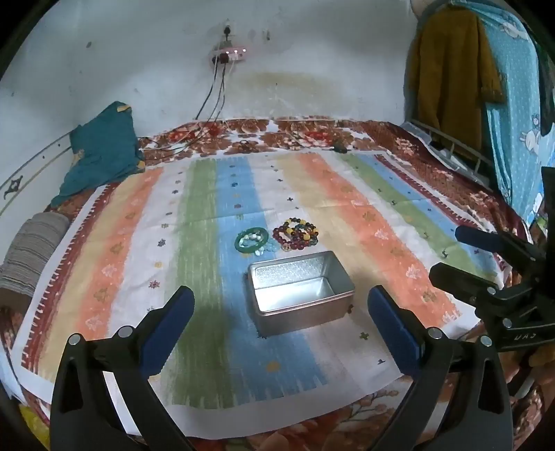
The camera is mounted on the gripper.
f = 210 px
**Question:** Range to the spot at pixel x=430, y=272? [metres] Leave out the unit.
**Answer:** 0.113

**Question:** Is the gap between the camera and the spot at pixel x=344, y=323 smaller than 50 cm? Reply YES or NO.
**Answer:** YES

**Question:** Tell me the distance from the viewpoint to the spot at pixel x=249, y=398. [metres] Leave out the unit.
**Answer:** 0.202

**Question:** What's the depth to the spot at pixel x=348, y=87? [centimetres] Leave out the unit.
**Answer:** 99.7

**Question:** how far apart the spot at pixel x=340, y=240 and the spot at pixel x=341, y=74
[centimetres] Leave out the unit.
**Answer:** 104.3

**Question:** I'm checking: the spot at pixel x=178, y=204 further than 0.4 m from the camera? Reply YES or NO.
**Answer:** YES

